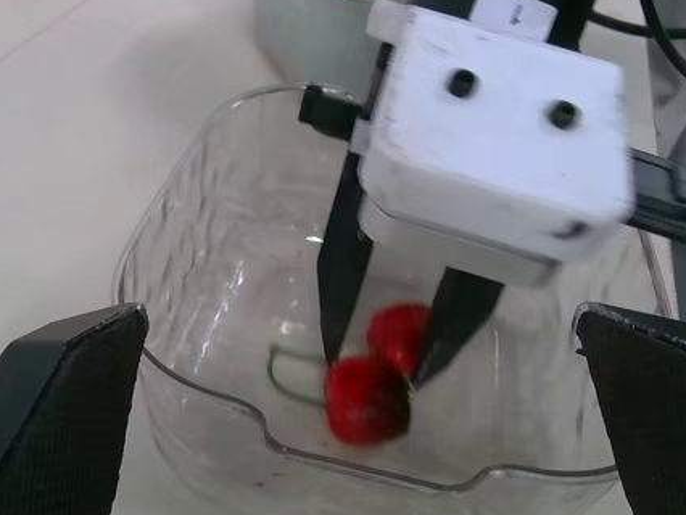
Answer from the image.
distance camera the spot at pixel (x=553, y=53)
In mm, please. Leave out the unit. 125
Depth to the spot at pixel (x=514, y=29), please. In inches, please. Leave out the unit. 6.2
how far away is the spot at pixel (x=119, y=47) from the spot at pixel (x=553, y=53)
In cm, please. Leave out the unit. 34.3
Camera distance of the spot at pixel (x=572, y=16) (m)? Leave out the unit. 0.160
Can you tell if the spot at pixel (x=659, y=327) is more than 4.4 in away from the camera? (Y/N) N
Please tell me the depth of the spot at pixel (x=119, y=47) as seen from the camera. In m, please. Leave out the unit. 0.400
